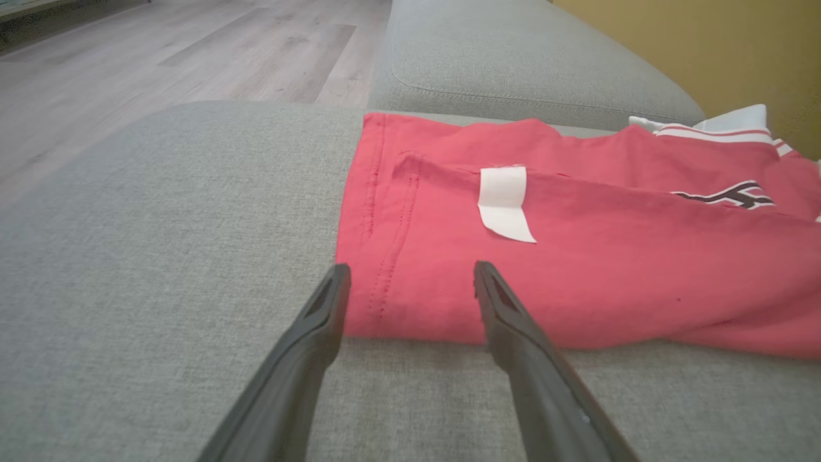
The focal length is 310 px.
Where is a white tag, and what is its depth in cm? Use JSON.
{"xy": [504, 203], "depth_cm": 18.1}
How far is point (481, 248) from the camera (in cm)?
15.5
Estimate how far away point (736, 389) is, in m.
0.121
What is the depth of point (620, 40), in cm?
77.4
